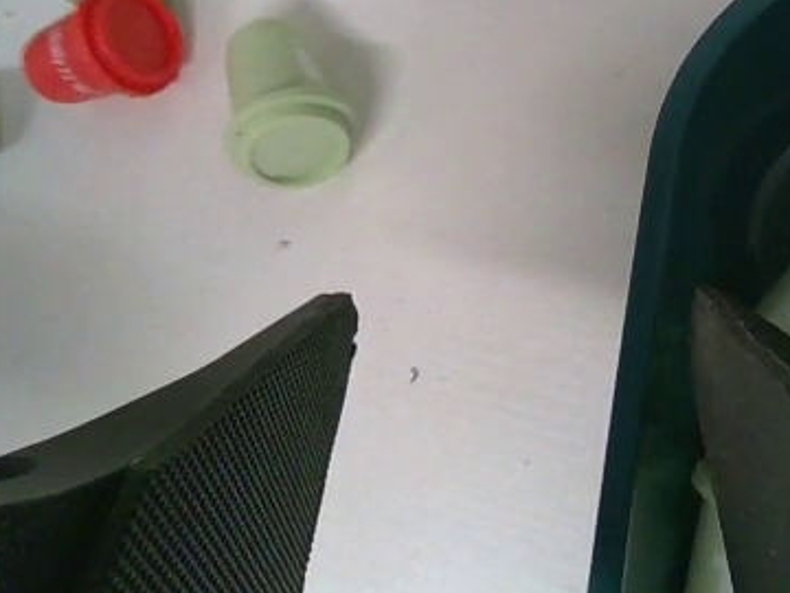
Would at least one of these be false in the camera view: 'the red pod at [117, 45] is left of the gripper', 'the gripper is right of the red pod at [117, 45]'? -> No
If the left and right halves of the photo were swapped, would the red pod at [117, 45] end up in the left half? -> No
